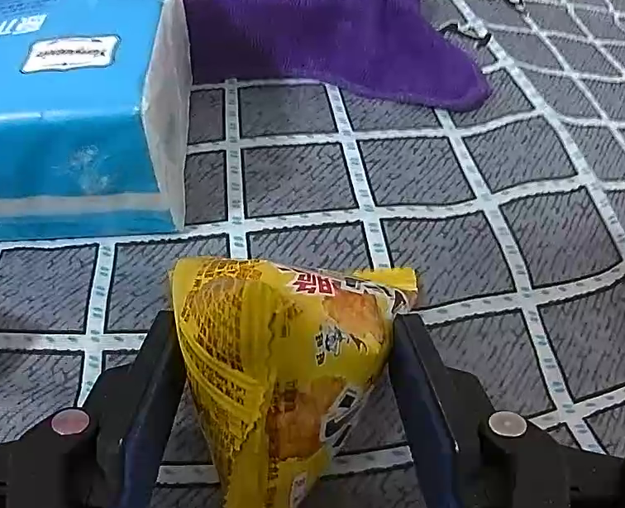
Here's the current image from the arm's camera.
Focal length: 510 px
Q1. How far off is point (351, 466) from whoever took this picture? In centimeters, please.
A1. 11.7 cm

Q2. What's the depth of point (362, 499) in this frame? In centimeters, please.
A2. 11.0 cm

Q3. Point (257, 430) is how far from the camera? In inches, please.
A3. 3.4 in

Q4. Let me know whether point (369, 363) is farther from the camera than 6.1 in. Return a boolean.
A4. false

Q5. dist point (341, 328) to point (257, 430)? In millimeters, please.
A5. 25 mm

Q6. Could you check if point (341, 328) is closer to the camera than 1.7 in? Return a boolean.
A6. false

